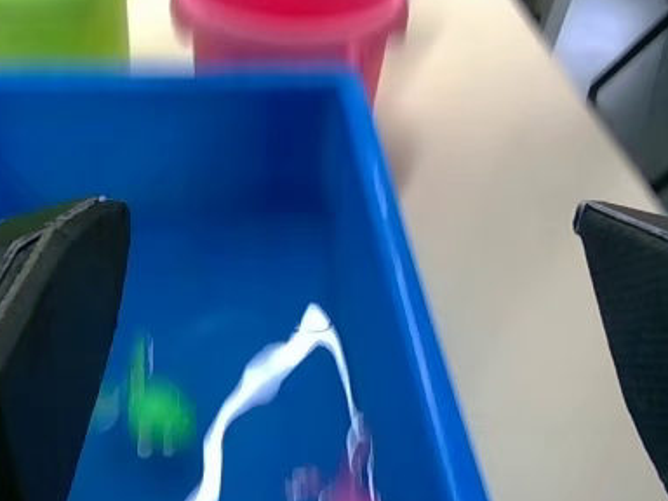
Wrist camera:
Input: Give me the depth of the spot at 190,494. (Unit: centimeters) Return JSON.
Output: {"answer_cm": 20.4}
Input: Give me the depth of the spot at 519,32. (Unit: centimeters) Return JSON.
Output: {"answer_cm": 47.7}
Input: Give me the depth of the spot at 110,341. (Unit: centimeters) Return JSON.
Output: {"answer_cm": 9.0}
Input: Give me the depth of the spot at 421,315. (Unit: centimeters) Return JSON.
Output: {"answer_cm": 18.5}
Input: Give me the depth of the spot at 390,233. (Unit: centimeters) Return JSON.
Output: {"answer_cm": 20.3}
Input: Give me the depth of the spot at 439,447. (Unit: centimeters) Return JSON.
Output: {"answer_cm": 16.1}
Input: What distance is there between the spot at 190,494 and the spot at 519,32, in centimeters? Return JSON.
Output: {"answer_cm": 39.6}
